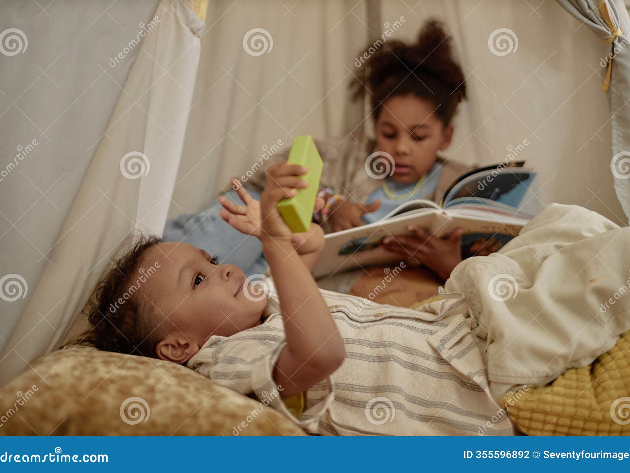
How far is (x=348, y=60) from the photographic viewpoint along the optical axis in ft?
5.10

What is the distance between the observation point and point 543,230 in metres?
1.01

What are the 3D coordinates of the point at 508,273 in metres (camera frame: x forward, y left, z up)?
(0.91, -0.36, -0.07)

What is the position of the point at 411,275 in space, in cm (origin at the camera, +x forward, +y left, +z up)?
(137, -26, -11)

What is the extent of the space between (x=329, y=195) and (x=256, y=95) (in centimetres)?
37

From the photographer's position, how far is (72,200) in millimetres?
955

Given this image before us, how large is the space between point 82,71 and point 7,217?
0.32 m

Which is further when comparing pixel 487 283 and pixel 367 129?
pixel 367 129

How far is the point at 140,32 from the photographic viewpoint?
109 cm

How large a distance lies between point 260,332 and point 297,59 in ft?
3.09

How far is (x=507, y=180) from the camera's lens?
1.44 meters

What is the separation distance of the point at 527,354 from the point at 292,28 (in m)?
1.15

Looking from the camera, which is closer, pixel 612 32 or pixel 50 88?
pixel 50 88

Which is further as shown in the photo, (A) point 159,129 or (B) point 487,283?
(A) point 159,129

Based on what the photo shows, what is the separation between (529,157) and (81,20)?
1.25 metres

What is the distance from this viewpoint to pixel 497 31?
4.91 ft

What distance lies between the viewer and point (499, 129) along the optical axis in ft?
5.03

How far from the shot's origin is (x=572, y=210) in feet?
3.39

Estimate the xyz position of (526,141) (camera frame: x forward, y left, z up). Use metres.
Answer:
(1.51, -0.64, 0.29)

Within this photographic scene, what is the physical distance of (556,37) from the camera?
147 centimetres

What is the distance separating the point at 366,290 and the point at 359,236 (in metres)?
0.14
